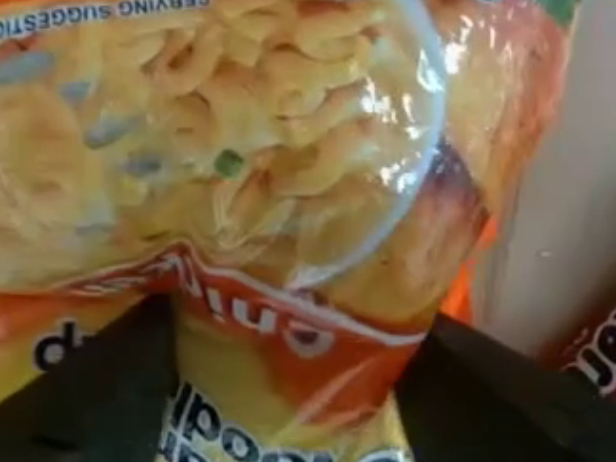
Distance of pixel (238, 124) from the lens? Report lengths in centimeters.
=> About 8 cm.
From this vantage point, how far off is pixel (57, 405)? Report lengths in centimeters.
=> About 6 cm.
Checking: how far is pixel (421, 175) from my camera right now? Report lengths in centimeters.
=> About 8 cm.
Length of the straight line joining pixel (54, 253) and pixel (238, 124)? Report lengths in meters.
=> About 0.03 m.
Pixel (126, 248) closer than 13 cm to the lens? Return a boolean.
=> True
